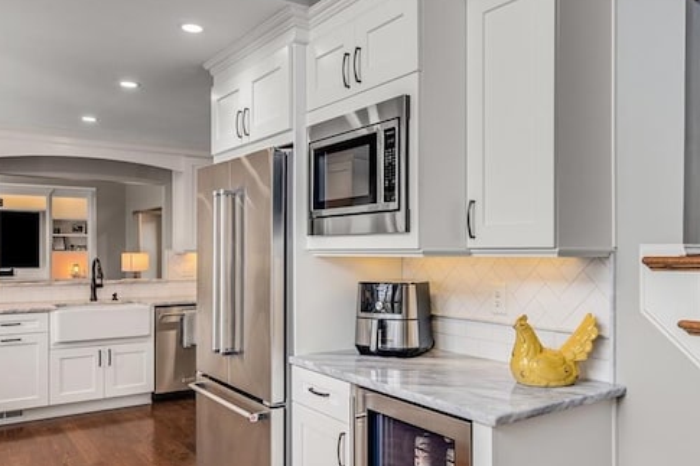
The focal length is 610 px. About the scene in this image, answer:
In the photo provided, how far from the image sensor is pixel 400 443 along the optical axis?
7.18 ft

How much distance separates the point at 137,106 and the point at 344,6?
2.57 m

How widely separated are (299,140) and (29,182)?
403 cm

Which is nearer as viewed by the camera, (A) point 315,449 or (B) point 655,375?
(B) point 655,375

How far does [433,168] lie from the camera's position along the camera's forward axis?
2.20 metres

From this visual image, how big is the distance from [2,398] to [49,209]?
72.0 inches

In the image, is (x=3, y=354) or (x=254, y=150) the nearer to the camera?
(x=254, y=150)

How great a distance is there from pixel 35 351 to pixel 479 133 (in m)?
4.36

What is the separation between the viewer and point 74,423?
16.4 feet

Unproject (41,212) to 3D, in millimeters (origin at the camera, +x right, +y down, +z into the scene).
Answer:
(-2921, -189, 5787)

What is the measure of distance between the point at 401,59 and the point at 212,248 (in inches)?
58.9

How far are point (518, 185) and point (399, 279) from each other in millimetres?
1113

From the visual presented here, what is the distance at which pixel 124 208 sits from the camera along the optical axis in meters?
6.25

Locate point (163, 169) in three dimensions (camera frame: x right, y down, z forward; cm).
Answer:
(-196, -67, 645)

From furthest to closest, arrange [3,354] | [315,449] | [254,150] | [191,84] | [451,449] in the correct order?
[3,354] > [191,84] > [254,150] > [315,449] > [451,449]

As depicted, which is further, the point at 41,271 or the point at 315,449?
the point at 41,271

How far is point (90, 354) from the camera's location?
5256mm

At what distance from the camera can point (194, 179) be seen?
6.41 metres

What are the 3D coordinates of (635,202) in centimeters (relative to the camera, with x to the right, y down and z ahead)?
(97, -10, 205)

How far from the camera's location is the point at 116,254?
6.08m

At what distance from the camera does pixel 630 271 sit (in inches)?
81.1

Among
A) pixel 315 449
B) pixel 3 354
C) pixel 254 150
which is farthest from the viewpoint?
pixel 3 354

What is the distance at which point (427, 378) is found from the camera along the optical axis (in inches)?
86.7
